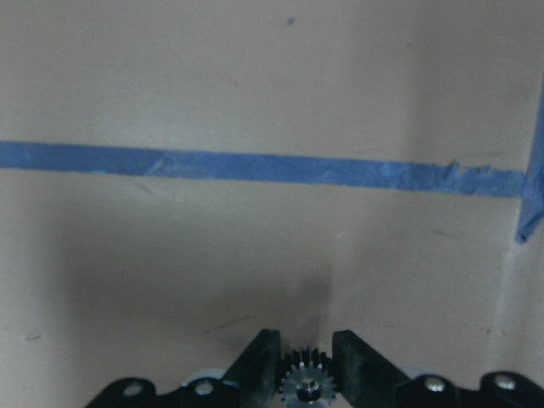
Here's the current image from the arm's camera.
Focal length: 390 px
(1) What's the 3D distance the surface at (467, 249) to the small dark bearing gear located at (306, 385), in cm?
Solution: approximately 8.3cm
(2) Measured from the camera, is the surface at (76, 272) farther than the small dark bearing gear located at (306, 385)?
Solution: yes
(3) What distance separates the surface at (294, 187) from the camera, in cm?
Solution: approximately 14.7cm
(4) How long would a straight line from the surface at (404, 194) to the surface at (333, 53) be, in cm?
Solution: approximately 5.7cm
